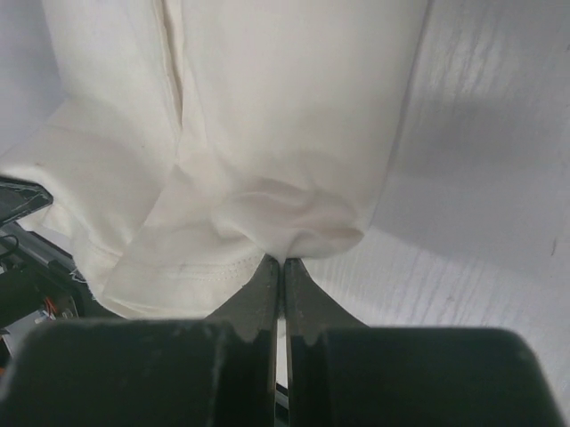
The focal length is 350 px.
[request] How far away does the point at (404, 294) sit from the point where this was shot (mm)? Roughly is fine.
[reply] 167 millimetres
[request] how about the point at (465, 310), is it farther than 300 millimetres from the camera
[reply] no
[request] How far would I have to move to get from the point at (415, 324) to the point at (184, 350) in a straight line (mm)? Roughly is fine.
[reply] 161 millimetres
[request] Kindly provide the distance between the point at (211, 124) and the point at (404, 294). I need it in mm. Roughly is fine.
[reply] 132 millimetres
[request] What is the depth value of the point at (184, 350) (mm)? Roughly is fine.
[reply] 32 millimetres
